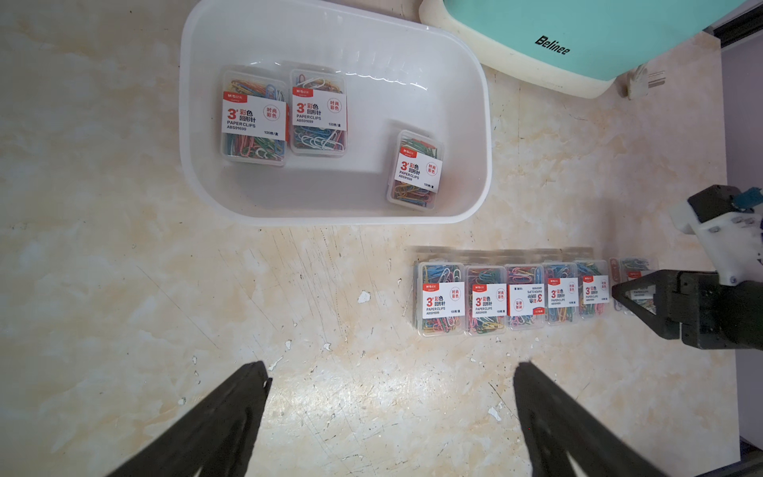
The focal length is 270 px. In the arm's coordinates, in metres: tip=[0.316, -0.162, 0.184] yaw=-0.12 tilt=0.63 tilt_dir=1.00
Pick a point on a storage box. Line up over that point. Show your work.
Storage box: pixel (372, 76)
Spot straight below the gripper: (330, 302)
Error right in the picture ≈ 0.039 m
Error up in the picture ≈ 0.215 m
Picture right, in the arm's axes = (cos(yaw), sin(yaw)) = (cos(-0.12), sin(-0.12)) = (0.993, -0.120)
Picture up, in the arm's axes = (-sin(yaw), cos(yaw)) = (0.120, 0.993)
Move = error right · picture right + error up · picture up = 0.039 · (0.993, -0.120) + 0.215 · (0.120, 0.993) = (0.065, 0.209) m
New position = tip + move = (0.316, -0.162) + (0.065, 0.209) = (0.381, 0.047) m
Distance to move = √(0.065² + 0.209²) = 0.219 m
Lined up to begin with (within 0.02 m)? 0.219 ≥ 0.02, so no
